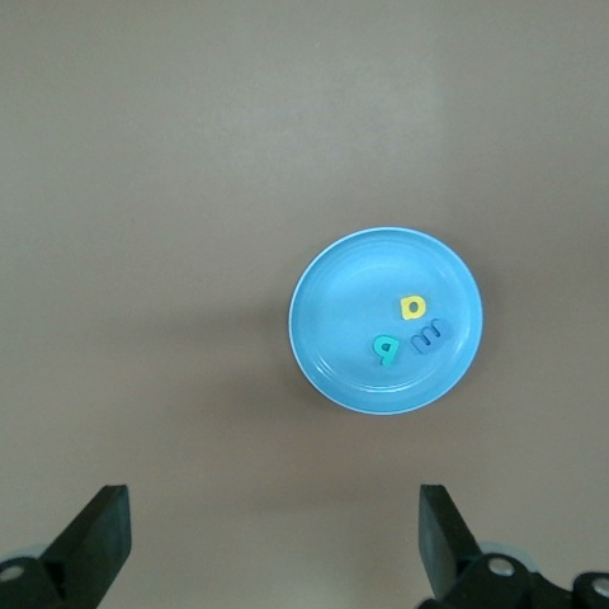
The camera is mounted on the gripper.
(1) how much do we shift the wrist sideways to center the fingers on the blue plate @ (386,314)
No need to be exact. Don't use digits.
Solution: Right: nine centimetres
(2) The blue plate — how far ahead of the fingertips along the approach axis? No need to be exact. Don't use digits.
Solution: Thirty-five centimetres
